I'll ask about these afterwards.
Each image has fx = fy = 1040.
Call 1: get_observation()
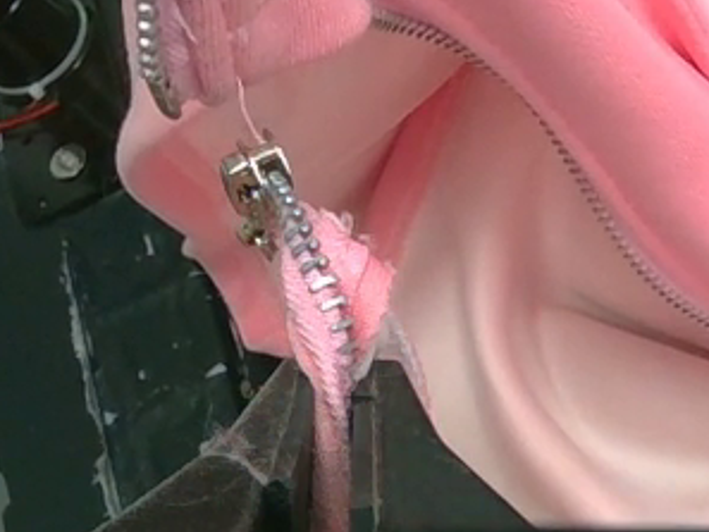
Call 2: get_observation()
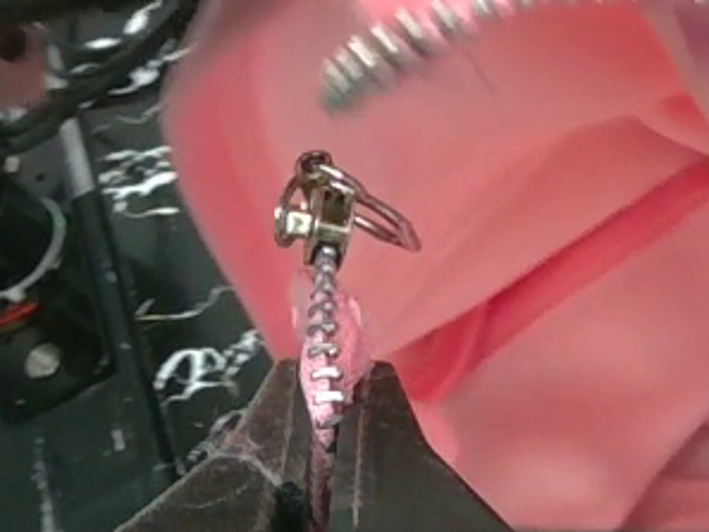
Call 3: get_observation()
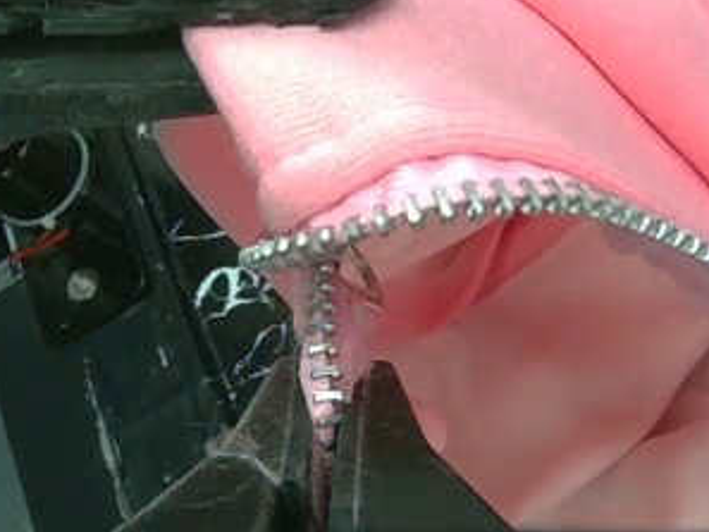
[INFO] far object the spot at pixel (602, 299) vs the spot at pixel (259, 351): the spot at pixel (259, 351)
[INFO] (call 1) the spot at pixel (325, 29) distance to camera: 0.143 m
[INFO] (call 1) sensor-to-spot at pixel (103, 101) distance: 0.537 m
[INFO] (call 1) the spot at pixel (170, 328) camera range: 0.480 m
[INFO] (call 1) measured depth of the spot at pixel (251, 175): 0.139 m
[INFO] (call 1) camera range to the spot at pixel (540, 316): 0.389 m
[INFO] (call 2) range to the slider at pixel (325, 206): 0.127 m
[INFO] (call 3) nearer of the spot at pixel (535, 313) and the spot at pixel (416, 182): the spot at pixel (416, 182)
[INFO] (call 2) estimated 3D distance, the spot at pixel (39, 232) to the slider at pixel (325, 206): 0.471 m
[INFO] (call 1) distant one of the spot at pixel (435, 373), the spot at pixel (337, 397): the spot at pixel (435, 373)
